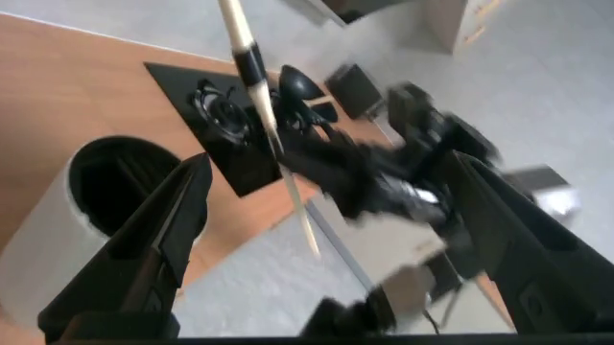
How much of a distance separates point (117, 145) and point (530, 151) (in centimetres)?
207.3

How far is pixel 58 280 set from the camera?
0.299m

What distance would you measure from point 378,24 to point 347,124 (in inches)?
20.55

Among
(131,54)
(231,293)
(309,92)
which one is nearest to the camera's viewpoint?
(131,54)

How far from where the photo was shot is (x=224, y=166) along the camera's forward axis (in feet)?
2.571

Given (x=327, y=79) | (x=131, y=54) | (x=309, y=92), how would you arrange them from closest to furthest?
(x=131, y=54) → (x=309, y=92) → (x=327, y=79)

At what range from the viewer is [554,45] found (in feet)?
5.442

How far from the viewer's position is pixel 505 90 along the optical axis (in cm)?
177.5

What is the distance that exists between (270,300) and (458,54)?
5.875ft

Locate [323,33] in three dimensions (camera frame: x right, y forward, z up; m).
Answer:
(0.069, 1.314, 0.607)

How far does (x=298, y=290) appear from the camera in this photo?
1886 millimetres

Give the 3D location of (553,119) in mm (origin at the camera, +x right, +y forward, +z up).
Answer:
(1363, 1707, 315)

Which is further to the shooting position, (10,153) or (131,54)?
(131,54)

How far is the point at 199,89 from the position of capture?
889 mm

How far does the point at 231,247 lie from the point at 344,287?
1.768m

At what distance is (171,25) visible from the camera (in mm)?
831

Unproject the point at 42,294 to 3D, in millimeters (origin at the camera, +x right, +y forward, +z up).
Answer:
(-272, 314, -122)

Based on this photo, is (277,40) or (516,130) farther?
(516,130)

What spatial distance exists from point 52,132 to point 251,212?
42.5 centimetres

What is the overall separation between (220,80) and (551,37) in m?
1.776

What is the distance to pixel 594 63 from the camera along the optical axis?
1.609 metres

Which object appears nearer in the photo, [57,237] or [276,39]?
[57,237]

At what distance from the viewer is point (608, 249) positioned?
1693 millimetres
